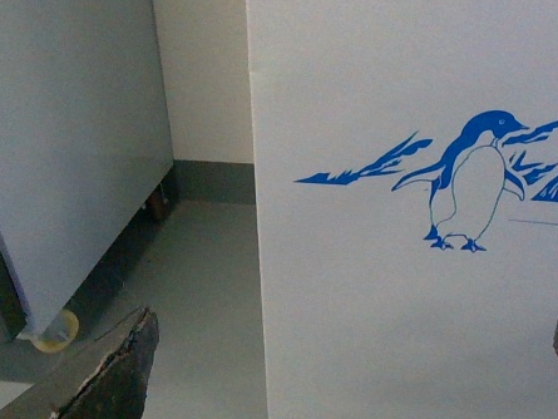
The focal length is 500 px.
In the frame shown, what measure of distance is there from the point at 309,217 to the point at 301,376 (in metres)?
0.217

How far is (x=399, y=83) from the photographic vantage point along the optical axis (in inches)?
14.48

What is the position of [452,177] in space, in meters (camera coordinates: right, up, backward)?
(0.138, 0.025, -0.391)

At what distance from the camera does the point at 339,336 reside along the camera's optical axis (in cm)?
51.2

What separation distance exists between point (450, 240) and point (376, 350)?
0.157m

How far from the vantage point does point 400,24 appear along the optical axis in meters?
0.350

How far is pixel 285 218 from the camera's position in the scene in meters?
0.450

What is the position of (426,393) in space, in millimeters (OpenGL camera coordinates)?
(160, -198, -525)

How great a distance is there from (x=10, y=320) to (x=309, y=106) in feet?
1.687

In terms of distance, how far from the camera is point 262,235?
466 mm

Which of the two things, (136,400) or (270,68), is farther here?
(270,68)

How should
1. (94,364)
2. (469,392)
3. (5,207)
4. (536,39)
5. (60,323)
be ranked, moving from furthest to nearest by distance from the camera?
(60,323)
(5,207)
(469,392)
(536,39)
(94,364)

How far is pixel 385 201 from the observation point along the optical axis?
16.40 inches

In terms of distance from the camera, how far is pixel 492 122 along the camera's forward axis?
1.195 feet

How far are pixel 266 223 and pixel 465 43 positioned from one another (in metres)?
0.223

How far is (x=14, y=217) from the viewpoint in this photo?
0.647 metres

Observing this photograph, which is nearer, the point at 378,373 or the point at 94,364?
the point at 94,364
